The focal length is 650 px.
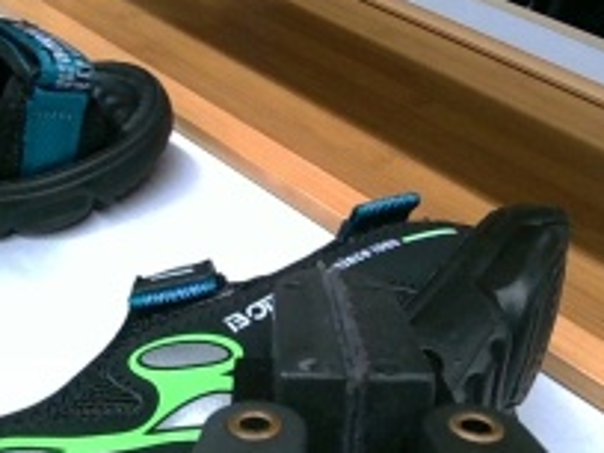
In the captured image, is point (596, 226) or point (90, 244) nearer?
point (90, 244)

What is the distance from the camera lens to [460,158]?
0.314 meters

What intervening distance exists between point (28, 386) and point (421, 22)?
1.146ft

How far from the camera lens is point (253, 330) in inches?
4.30

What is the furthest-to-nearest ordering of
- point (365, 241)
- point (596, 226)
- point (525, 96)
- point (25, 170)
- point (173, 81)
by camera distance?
point (525, 96) > point (173, 81) > point (596, 226) > point (25, 170) > point (365, 241)

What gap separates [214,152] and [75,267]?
91 mm

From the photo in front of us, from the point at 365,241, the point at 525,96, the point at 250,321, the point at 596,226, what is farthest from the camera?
the point at 525,96

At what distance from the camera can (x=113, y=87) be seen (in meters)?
0.256

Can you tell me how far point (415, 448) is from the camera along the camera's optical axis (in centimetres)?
7.0

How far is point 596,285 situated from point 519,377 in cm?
16.0

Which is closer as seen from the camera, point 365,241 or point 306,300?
point 306,300

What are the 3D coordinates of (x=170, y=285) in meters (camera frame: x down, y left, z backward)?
(0.013, 0.029, -0.137)

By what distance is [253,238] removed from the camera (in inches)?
9.97

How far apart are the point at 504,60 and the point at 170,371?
14.37 inches

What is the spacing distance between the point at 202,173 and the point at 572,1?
86.13 inches

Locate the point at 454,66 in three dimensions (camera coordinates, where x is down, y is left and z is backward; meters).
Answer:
(-0.094, -0.089, -0.394)

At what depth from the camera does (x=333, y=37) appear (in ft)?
1.322

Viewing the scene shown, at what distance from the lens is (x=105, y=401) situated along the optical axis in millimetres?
93

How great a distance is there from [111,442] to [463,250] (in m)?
0.069

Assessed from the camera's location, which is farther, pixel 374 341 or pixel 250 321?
pixel 250 321

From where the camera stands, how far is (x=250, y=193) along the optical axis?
0.276m

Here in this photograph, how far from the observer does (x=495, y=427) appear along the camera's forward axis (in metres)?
0.068

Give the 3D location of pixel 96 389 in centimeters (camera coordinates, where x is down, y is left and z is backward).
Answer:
(2.5, 3.2, -9.6)
